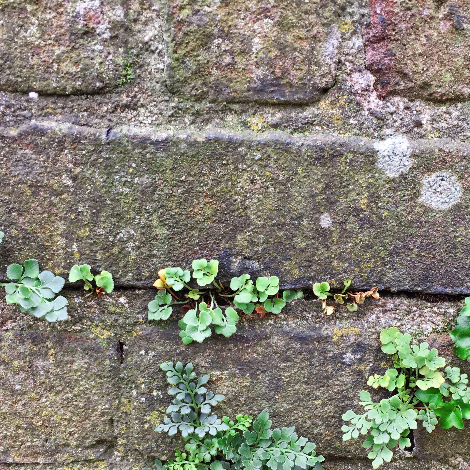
How long is the tiny plant sprout at 213,300, as best you can tell in meters? Tell me briefly.
I'd say 0.103m.
The wall rue fern at 219,465 — depth in meters? Tell me briefly.
It's about 0.419m away.
What's the camera depth reading for the tiny plant sprout at 213,300 in meters? Tell me briefly.
Somewhere near 0.412m.
How far does the wall rue fern at 219,465 sit from the tiny plant sprout at 213,300 in meters? Tell me briefly.
Somewhere around 0.114m.
